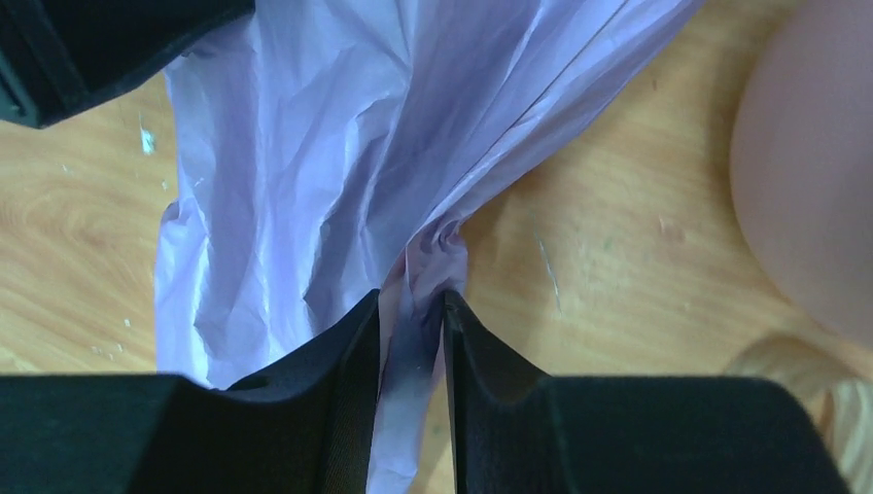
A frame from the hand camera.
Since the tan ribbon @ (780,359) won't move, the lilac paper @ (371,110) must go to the right in the image to meet it.
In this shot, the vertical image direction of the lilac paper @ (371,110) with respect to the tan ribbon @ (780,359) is up.
